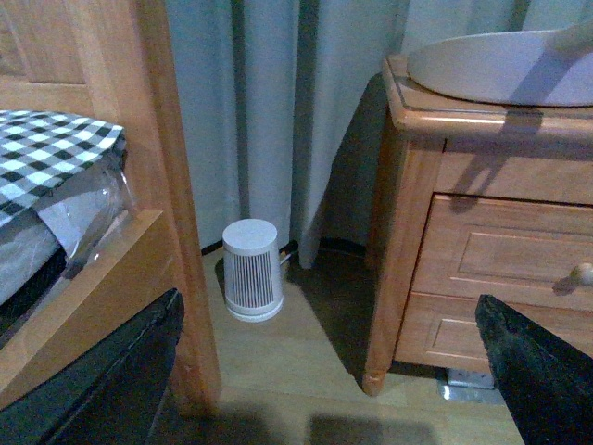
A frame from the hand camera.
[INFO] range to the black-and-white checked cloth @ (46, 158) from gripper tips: 0.269 metres
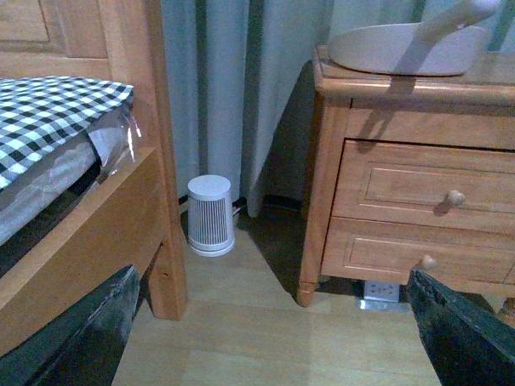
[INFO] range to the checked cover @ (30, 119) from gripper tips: 0.301 metres
